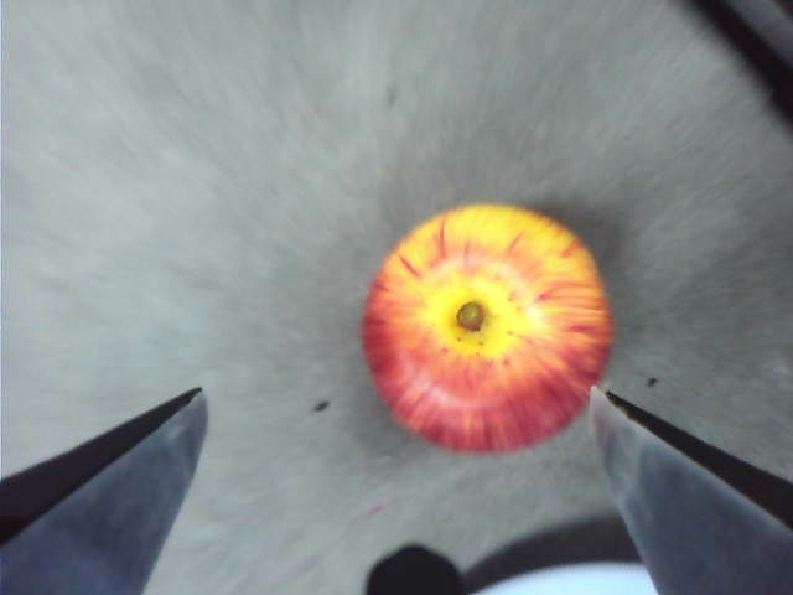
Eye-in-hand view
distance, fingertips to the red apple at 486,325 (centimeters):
2.9
